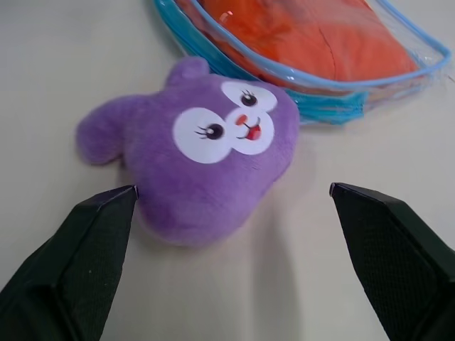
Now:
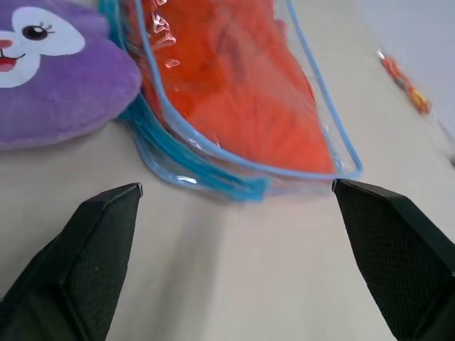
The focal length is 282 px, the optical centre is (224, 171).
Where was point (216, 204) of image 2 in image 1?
[323, 133]
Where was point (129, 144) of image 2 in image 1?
hidden
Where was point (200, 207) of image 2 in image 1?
[310, 139]
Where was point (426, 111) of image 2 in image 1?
out of view
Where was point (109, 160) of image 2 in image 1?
hidden
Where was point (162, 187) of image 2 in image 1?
hidden
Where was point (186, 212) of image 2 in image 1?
[302, 147]
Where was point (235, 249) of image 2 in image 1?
[356, 164]
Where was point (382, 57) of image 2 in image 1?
out of view
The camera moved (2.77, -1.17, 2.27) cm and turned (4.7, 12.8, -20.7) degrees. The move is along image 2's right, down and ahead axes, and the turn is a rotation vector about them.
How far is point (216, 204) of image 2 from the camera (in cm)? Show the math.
In image 1: (323, 133)
Lens distortion: small
With the camera's turn undone = (323, 133) rotated by (-4.7, -12.8, 20.7) degrees = (260, 182)
Parallax in x = 260 - 216 = 44 px
Pixels from centre = 260 - 224 = 36 px
Depth = (focal length * move right - pixels from centre * move ahead) / parallax = (282 * 2.77 - 36 * 2.27) / 44 = (781.14 - 81.72) / 44 = 699.42 / 44 = 15.9 cm
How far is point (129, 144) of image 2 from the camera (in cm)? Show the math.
In image 1: hidden, so can't triangulate
Depth: about 14.5 cm
